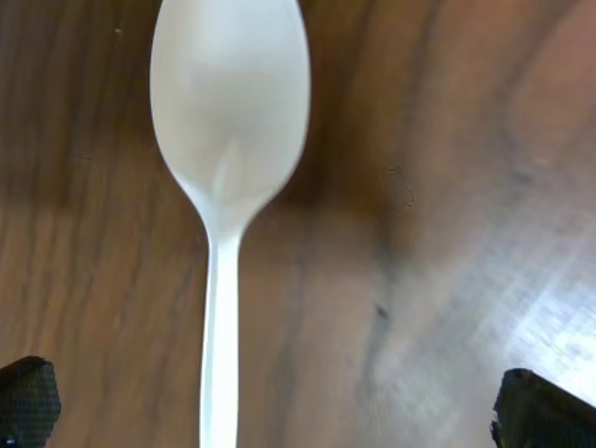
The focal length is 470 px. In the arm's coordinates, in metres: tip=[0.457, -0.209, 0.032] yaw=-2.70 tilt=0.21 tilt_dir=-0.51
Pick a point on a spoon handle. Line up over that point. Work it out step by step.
Spoon handle: pixel (221, 326)
Where the gripper would land: (291, 317)
Gap right in the image ~ -0.020 m
Gap up in the image ~ -0.004 m
Image right, in the arm's axes = (cos(yaw), sin(yaw)) = (cos(-2.70), sin(-2.70)) = (-0.904, -0.427)
Image up, in the arm's axes = (-sin(yaw), cos(yaw)) = (0.427, -0.904)
Move = gap right * image right + gap up * image up = -0.020 * (-0.904, -0.427) + (-0.004) * (0.427, -0.904) = (0.016, 0.012) m
Target = tip + move = (0.457, -0.209) + (0.016, 0.012) = (0.473, -0.197) m
Distance to move = sqrt(0.016**2 + 0.012**2) = 0.02000 m
Lined up already (within 0.02 m)? 0.02000 >= 0.02, so no
